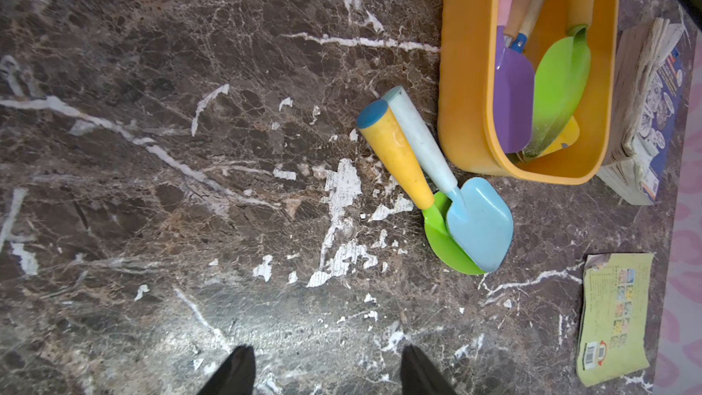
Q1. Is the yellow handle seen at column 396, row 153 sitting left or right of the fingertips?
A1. right

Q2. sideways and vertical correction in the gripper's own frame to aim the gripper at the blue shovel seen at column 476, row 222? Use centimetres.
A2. 15 centimetres right and 4 centimetres down

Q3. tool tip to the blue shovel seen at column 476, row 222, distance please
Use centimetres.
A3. 23 centimetres

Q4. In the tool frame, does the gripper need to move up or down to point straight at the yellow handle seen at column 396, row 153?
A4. up

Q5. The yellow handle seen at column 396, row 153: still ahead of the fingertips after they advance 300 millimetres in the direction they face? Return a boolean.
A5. false

